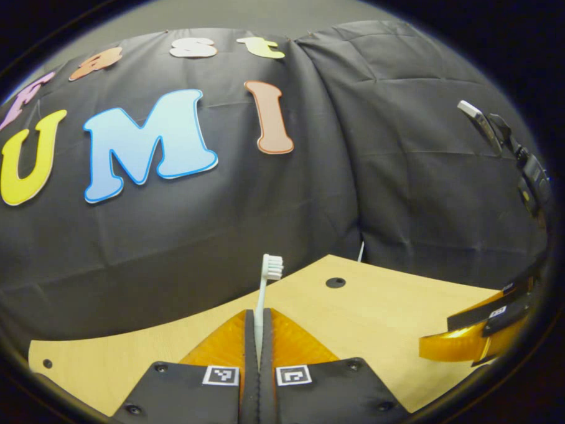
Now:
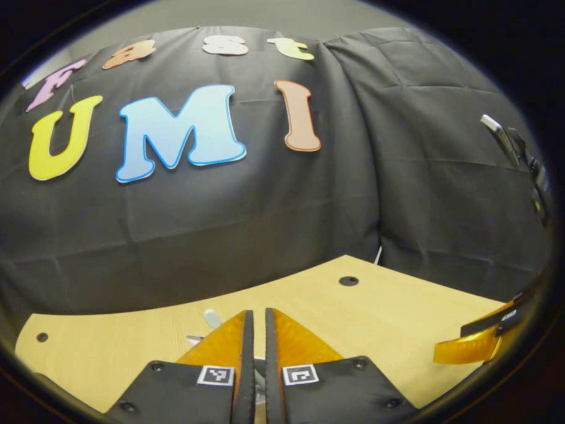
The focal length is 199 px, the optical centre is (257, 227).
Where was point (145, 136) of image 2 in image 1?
[111, 151]
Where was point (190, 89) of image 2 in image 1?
[156, 97]
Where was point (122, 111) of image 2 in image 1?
[86, 125]
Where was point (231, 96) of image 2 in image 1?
[199, 101]
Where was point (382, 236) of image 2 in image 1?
[364, 232]
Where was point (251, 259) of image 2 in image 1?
[233, 270]
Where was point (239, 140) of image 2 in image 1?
[210, 148]
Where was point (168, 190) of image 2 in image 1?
[139, 208]
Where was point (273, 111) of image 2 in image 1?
[244, 114]
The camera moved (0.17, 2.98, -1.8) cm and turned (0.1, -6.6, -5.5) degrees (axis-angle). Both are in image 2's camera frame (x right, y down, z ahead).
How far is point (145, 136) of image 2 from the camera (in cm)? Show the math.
Same point in image 1: (111, 151)
Lens distortion: too large to triangulate
Estimated depth ≈ 44.0 cm
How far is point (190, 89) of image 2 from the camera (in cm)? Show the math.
Same point in image 1: (156, 97)
Lens distortion: too large to triangulate
Estimated depth ≈ 44.4 cm
